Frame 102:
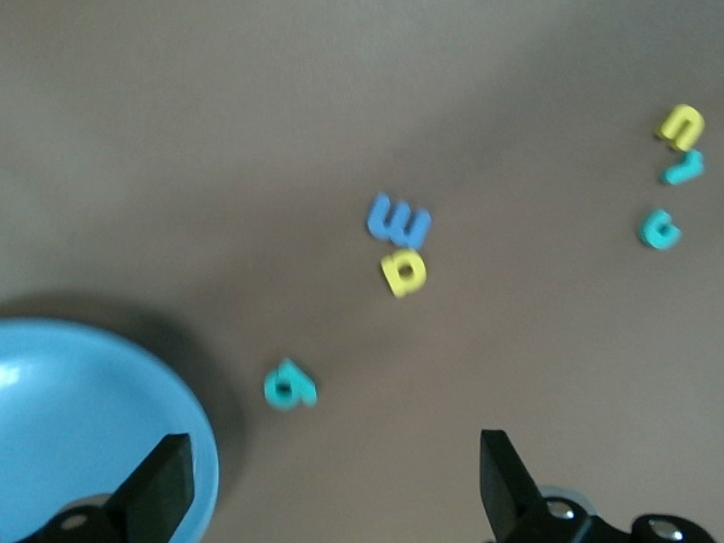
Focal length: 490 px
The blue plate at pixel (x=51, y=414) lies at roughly 29.1 cm from the camera.
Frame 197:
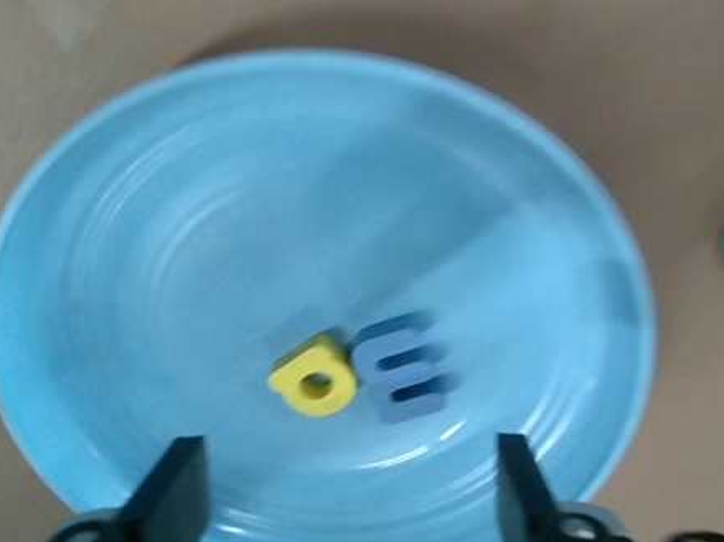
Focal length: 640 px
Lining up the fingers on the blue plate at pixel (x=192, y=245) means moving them 5.1 cm to the left and 5.1 cm up.
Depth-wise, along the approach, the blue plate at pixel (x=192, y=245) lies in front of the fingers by 3.4 cm.
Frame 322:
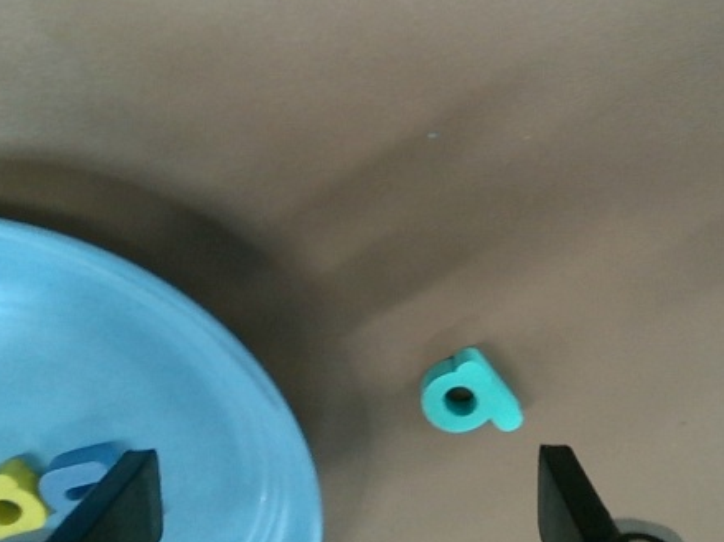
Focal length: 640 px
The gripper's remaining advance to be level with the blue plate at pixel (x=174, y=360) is 3.0 cm.
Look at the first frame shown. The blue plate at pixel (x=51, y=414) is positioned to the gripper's left.
